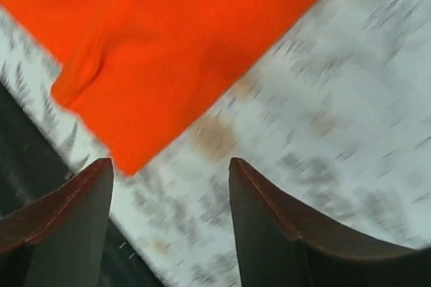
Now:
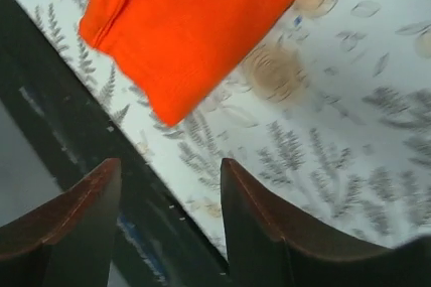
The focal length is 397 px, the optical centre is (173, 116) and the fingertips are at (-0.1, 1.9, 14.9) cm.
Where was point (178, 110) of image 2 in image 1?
[136, 161]
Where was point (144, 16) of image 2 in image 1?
[111, 87]
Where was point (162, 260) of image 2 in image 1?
out of view
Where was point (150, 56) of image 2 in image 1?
[114, 118]
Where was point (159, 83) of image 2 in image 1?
[121, 139]
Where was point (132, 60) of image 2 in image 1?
[98, 120]
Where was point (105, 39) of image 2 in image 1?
[75, 101]
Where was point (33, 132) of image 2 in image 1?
out of view
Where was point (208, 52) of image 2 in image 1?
[164, 119]
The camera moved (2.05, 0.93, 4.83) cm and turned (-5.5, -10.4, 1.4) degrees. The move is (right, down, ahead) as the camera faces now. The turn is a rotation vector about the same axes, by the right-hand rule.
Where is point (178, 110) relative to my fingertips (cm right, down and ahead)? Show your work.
Match in image 1: (136, 161)
Lens distortion: small
Without the rotation = (136, 161) rotated by (5.5, 10.4, -1.4) degrees = (209, 123)
Shift in x = 209 - 178 = 31 px
Pixels from centre = 209 - 173 = 36 px
Depth = (focal length × move right - pixels from centre × move ahead) / shift = (397 × 2.05 - 36 × 4.83) / 31 = (813.85 - 173.88) / 31 = 639.97 / 31 = 20.6 cm
Right of the camera = (x - centre x) × depth / focal length = (178 - 173) × 20.6 / 397 = 0.3 cm
Down from the camera = (y - centre y) × depth / focal length = (110 - 116) × 20.6 / 397 = -0.3 cm
Offset = (right, down, depth) - fingertips = (0.3, -0.3, 20.6) - (-0.1, 1.9, 14.9) = (0.4, -2.2, 5.7) cm
Between the fingers? no
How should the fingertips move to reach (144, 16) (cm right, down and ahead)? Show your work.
Match in image 1: (111, 87)
Lens distortion: small
Without the rotation = (111, 87) rotated by (5.5, 10.4, -1.4) degrees = (182, 49)
Shift in x = 182 - 144 = 38 px
Pixels from centre = 182 - 173 = 9 px
Depth = (focal length × move right - pixels from centre × move ahead) / shift = (397 × 2.05 - 9 × 4.83) / 38 = (813.85 - 43.47) / 38 = 770.38 / 38 = 20.3 cm
Right of the camera = (x - centre x) × depth / focal length = (144 - 173) × 20.3 / 397 = -1.5 cm
Down from the camera = (y - centre y) × depth / focal length = (16 - 116) × 20.3 / 397 = -5.1 cm
Offset = (right, down, depth) - fingertips = (-1.5, -5.1, 20.3) - (-0.1, 1.9, 14.9) = (-1.4, -7.0, 5.4) cm
Between the fingers? no
